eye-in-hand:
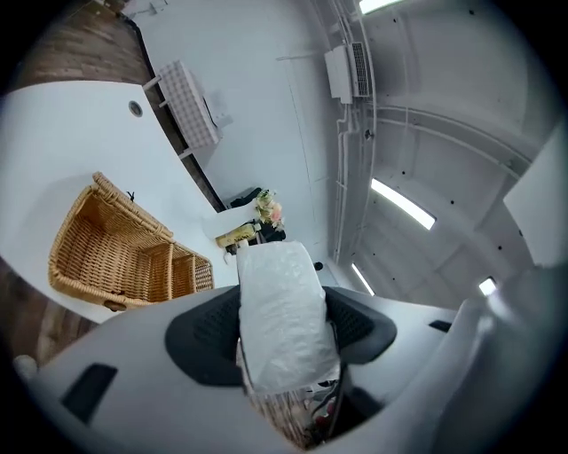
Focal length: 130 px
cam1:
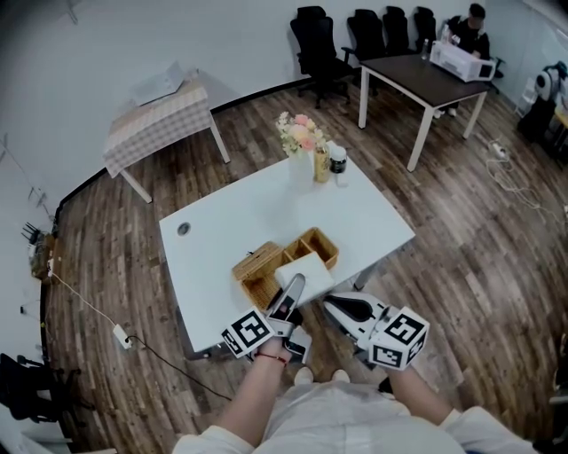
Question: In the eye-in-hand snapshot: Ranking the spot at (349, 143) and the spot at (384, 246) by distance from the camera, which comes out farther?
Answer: Of the spot at (349, 143) and the spot at (384, 246), the one sitting further away is the spot at (384, 246).

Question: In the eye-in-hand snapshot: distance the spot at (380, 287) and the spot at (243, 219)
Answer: Taking depth into account, the spot at (380, 287) and the spot at (243, 219) are 553 cm apart.

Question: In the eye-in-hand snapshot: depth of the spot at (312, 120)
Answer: The range from the camera to the spot at (312, 120) is 214 cm.

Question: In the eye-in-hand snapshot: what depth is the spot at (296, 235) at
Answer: The camera sees the spot at (296, 235) at a depth of 418 cm.

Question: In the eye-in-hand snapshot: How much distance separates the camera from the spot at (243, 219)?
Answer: The camera is separated from the spot at (243, 219) by 53 cm.

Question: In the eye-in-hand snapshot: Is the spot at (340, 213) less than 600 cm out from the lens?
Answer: Yes.

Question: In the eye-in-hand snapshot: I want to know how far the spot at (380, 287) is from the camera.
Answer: As far as I can tell, the spot at (380, 287) is 398 cm from the camera.

